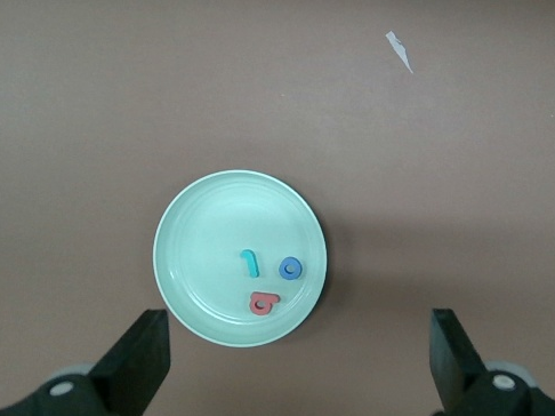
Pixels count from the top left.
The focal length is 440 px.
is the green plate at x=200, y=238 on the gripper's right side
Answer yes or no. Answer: No
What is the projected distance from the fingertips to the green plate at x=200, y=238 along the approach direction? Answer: 0.350 meters in the pointing direction.
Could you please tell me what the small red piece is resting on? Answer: A mint-green plate
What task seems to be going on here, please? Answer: Sorting or placing small colourful pieces
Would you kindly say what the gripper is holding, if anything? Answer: Nothing; it's empty
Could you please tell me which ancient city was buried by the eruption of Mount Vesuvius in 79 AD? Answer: The Roman city of Pompeii was buried, along with nearby towns such as Herculaneum.
